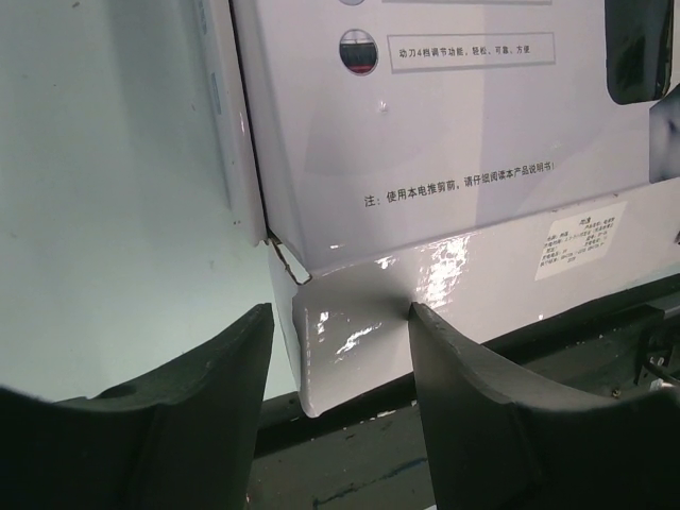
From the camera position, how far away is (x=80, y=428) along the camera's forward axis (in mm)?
48

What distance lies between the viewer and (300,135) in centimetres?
12.1

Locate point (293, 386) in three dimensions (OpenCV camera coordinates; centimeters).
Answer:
(-3.0, 8.9, 26.6)

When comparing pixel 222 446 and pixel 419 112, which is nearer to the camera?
pixel 222 446

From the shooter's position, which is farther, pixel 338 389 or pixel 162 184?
pixel 162 184

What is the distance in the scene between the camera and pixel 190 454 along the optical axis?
7.2 centimetres

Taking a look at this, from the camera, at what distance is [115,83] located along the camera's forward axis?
0.176 meters

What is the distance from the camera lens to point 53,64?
16.6cm

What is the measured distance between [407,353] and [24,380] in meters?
0.182

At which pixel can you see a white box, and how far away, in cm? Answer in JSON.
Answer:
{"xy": [425, 138], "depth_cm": 13.7}

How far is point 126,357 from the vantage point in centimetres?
21.6

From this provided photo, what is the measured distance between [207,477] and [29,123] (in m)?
0.162

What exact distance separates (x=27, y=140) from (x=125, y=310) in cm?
8.6

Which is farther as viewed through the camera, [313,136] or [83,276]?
[83,276]

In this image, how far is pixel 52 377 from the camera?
20.4 cm

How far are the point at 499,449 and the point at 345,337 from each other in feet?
0.287

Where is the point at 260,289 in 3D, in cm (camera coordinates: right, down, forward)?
(-4.4, 2.4, 23.3)

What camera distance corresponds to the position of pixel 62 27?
0.537ft
